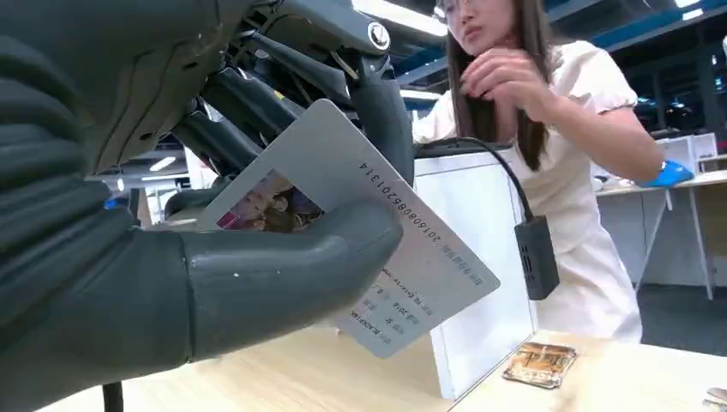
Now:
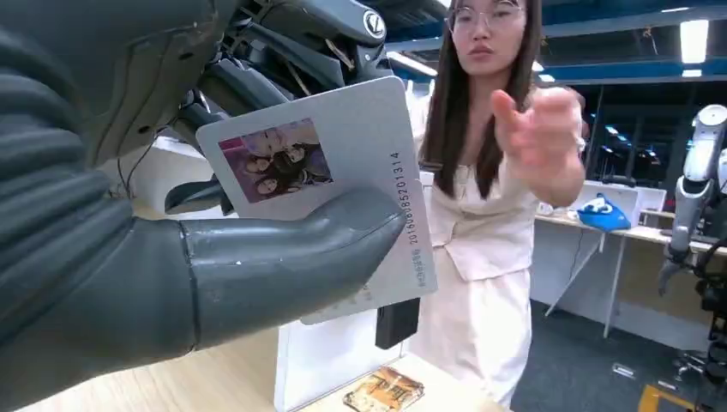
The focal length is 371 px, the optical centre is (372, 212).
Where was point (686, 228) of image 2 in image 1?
out of view
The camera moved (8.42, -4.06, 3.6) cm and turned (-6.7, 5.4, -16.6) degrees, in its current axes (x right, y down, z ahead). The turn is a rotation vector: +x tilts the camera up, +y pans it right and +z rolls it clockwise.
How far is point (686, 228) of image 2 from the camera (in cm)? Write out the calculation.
In image 1: out of view, so can't triangulate
Estimated depth: about 148.0 cm
